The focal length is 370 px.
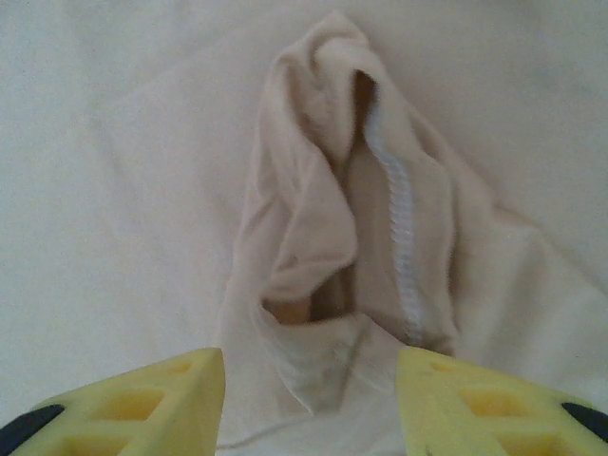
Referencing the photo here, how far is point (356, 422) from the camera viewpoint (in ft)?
0.422

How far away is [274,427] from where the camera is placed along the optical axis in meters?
0.137

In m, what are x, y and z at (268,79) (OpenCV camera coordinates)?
(-0.012, -0.044, 0.112)

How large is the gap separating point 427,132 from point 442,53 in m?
0.021

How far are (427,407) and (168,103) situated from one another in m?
0.116

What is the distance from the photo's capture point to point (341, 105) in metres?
0.102

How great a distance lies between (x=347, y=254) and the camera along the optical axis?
10.0 centimetres

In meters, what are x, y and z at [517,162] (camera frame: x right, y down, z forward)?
(0.058, -0.017, 0.102)

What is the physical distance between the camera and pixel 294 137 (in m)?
0.104

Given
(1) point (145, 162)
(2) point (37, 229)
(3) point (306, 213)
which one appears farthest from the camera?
(2) point (37, 229)

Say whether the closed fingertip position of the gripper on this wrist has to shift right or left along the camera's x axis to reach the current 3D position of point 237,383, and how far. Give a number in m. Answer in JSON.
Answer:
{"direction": "left", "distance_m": 0.026}

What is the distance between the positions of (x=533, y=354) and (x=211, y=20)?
144mm

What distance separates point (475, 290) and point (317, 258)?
52 millimetres

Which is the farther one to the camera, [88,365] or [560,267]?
[88,365]

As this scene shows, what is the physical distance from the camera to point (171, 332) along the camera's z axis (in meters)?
0.151

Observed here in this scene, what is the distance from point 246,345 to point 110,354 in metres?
0.076

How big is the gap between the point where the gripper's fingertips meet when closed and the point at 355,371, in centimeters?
2.8

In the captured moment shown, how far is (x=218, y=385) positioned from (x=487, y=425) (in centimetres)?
6.0

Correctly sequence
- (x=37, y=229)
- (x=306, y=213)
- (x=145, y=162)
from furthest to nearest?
(x=37, y=229)
(x=145, y=162)
(x=306, y=213)

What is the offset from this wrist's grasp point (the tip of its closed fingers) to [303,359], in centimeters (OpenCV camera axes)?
(-0.2, 0.2, 1.0)

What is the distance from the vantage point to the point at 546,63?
0.309ft

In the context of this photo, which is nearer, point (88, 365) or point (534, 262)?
point (534, 262)

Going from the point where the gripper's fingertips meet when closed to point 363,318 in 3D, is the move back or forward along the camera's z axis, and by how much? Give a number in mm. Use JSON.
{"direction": "forward", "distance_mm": 18}

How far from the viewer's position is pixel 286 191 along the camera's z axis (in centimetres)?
11.1

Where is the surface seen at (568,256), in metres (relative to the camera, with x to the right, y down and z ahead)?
(0.075, 0.009, 0.105)

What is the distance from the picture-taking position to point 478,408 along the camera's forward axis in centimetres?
7.3

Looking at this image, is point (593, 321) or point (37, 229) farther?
point (37, 229)
